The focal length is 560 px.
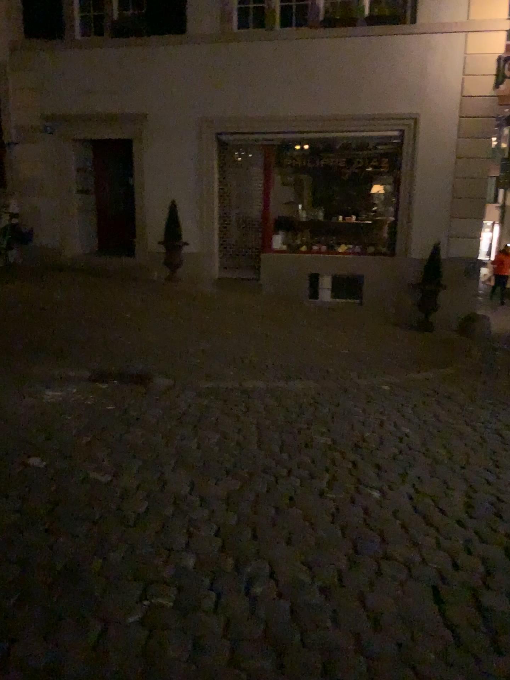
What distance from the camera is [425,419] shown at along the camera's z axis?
4566 mm

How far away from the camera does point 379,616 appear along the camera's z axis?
210 cm

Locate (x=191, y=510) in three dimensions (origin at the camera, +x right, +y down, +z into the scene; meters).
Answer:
(-0.31, 0.87, 2.76)

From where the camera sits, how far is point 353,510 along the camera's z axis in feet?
9.56

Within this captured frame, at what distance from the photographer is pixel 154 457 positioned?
3.37m

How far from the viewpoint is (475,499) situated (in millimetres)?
3184

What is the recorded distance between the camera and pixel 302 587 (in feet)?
7.30

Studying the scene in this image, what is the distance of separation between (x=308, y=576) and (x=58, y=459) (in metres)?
1.64

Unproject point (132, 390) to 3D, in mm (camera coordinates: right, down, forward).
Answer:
(-999, 478, 4648)

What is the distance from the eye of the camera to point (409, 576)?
7.79 feet

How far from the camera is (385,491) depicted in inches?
125

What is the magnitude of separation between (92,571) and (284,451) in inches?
66.0

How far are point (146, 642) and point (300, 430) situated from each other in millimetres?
2346

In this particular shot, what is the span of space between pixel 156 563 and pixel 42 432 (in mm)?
1633

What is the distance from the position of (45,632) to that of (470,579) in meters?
1.70

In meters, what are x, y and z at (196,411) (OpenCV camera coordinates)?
(-0.44, 0.60, 4.28)

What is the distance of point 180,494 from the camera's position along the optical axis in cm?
292
